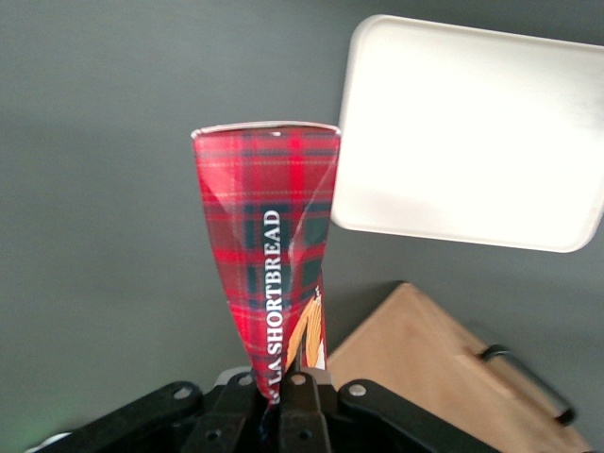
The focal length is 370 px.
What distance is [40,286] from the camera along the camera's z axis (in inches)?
21.25

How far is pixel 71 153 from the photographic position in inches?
18.77

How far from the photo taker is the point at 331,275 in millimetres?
540

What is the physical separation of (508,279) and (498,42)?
328mm

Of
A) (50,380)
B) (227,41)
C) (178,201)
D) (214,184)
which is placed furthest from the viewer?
(50,380)

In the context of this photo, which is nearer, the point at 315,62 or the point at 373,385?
the point at 373,385

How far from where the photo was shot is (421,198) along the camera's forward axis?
502 mm

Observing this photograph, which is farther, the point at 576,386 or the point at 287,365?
the point at 576,386

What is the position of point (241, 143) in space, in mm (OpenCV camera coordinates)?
(-18, -24, 102)

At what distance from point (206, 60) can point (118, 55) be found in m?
0.11

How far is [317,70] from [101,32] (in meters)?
0.26

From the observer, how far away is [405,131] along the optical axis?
47.3cm

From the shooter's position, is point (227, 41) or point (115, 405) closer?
point (227, 41)

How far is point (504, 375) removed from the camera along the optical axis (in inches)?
17.63

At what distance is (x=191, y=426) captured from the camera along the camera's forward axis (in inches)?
4.11

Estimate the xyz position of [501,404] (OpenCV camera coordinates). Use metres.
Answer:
(0.179, 0.157, 0.331)

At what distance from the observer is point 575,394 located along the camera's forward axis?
61.9 cm

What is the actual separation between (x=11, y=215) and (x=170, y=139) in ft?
0.83

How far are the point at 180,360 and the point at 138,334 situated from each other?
7.9 centimetres

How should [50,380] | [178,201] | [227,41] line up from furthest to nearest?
[50,380], [178,201], [227,41]

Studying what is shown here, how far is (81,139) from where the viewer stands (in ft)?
1.55

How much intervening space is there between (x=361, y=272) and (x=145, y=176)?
0.33 m

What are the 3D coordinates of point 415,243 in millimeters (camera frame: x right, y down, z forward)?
(160, 17, 526)
